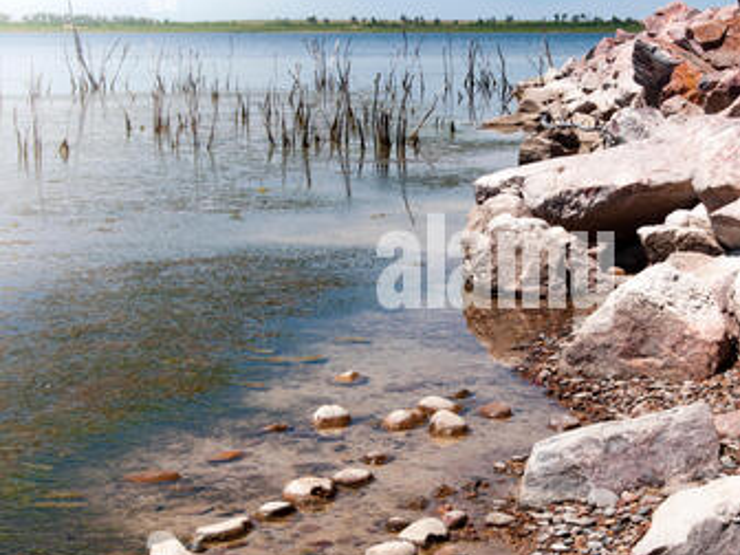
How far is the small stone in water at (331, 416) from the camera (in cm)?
678.1
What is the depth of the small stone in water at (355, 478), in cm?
585.5
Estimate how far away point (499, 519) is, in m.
5.379
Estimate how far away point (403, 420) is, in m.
6.773
